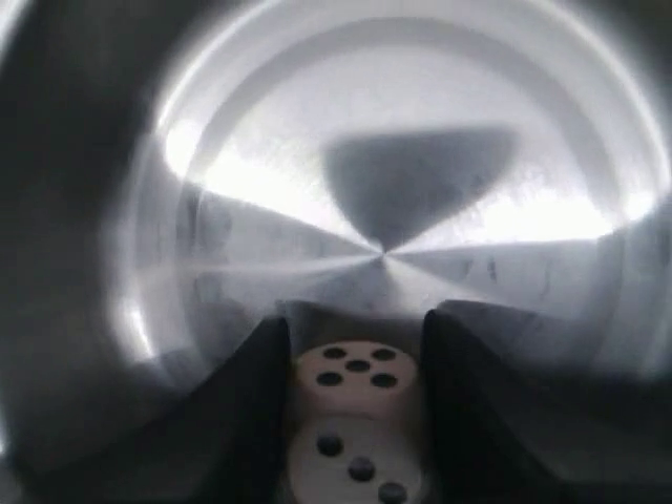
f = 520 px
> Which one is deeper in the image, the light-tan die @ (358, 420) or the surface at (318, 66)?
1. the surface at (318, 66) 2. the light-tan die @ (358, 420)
1.
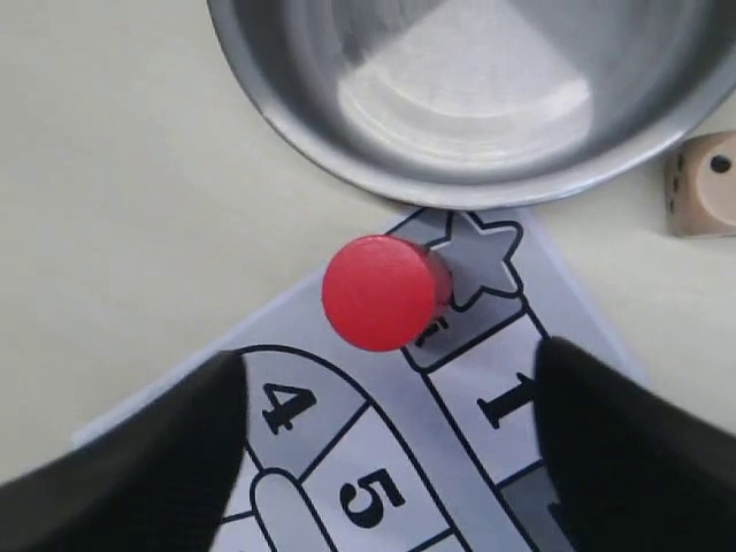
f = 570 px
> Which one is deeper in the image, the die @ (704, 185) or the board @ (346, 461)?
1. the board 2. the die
1.
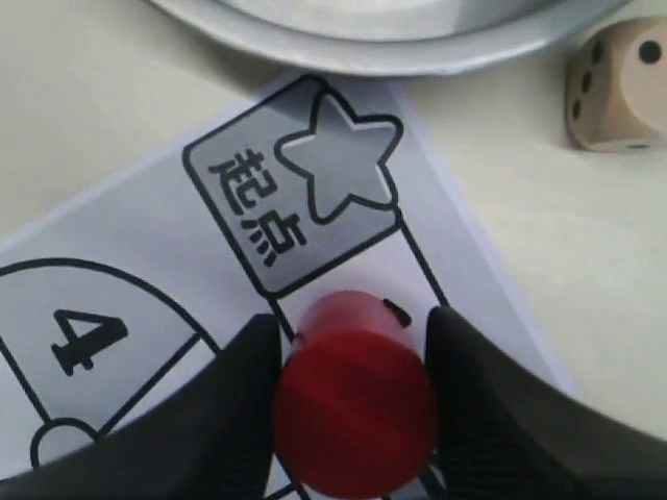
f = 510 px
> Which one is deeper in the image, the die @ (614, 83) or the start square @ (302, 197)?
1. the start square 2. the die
1.
